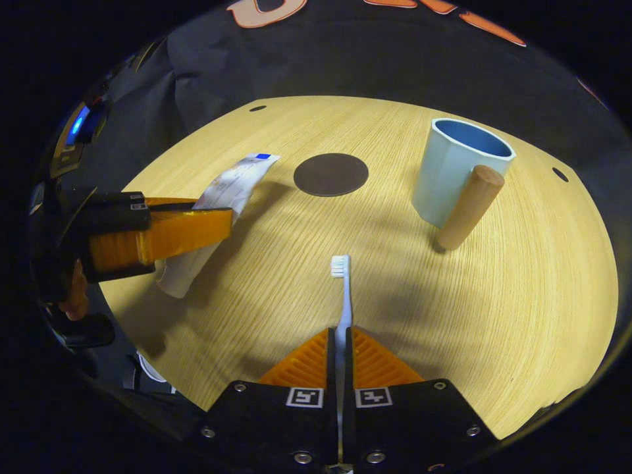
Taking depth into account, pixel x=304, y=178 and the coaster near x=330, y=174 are 0.032 m apart.
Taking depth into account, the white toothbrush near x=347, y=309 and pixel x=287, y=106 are 0.576 m apart.
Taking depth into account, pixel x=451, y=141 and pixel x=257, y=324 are 0.215 m apart.
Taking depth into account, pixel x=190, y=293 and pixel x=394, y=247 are 0.202 m apart.
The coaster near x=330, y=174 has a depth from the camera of 0.246 m.
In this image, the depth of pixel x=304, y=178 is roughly 0.250 m.
